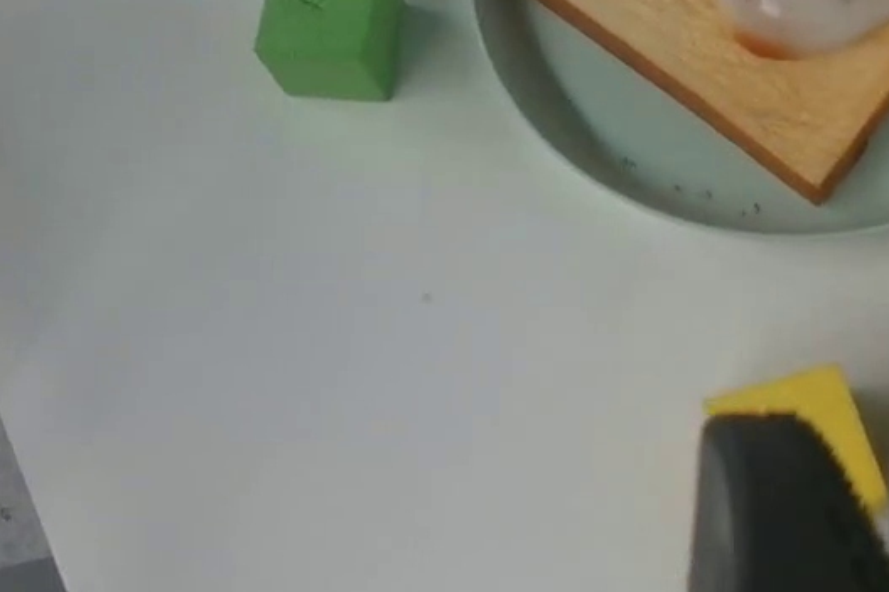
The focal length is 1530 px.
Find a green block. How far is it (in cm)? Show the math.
Pixel: (329, 21)
Endpoints: (261, 18), (404, 30)
Size in the image = √((404 − 261)² + (30 − 18)²) = 144 px
Real size ≈ 4.5 cm
Depth = focal length × real size / size in the image = 1530 × 4.5 / 144 = 47.8 cm
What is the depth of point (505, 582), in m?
0.413
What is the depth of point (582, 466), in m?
0.418
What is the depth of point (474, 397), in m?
0.433
